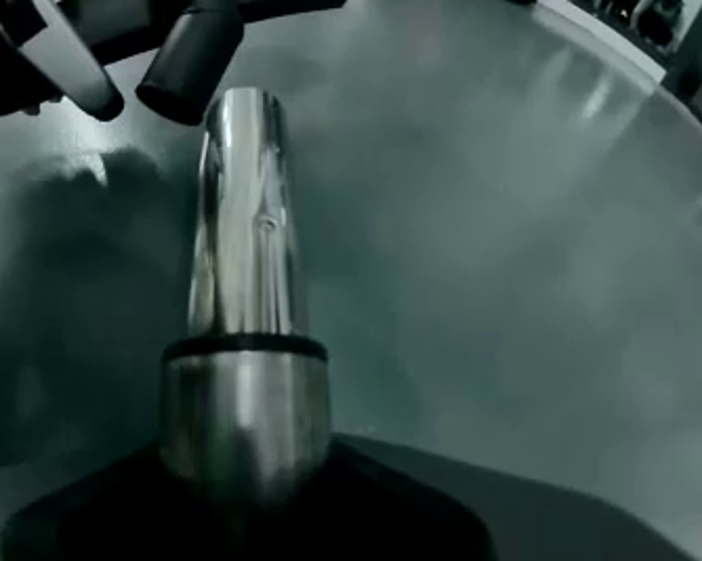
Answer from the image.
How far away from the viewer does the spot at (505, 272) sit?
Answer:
23.8 centimeters
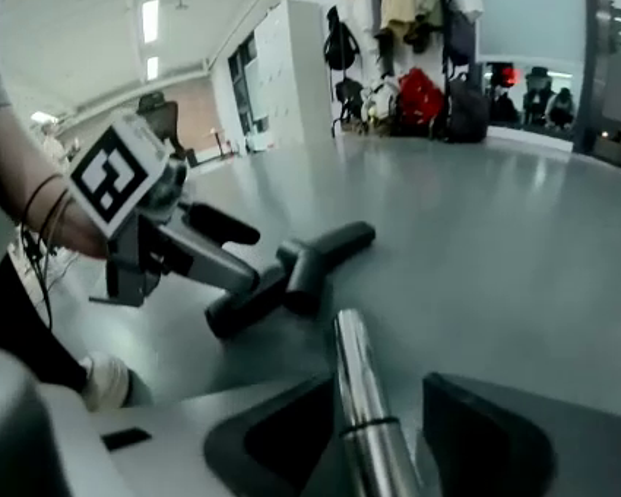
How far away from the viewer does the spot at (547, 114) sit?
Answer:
90.6 centimeters
